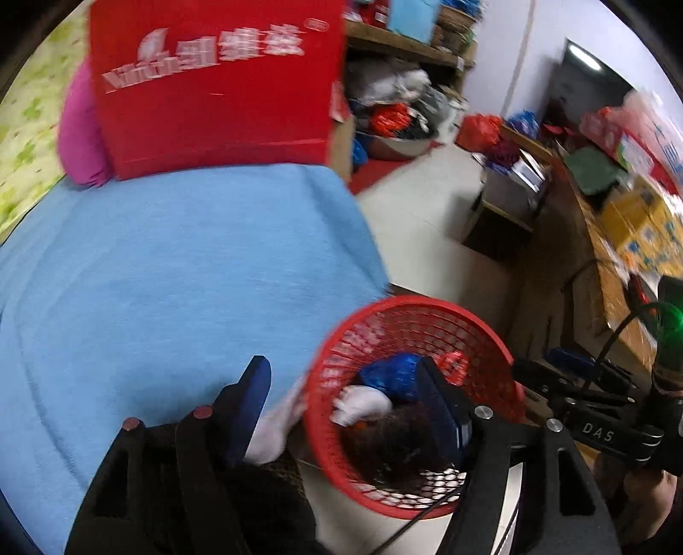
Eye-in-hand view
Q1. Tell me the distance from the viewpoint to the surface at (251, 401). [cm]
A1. 9.0

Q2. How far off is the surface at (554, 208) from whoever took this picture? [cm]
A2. 55.0

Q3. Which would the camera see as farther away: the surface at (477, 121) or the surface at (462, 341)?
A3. surface at (477, 121)

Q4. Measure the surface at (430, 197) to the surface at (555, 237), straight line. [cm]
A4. 65.7

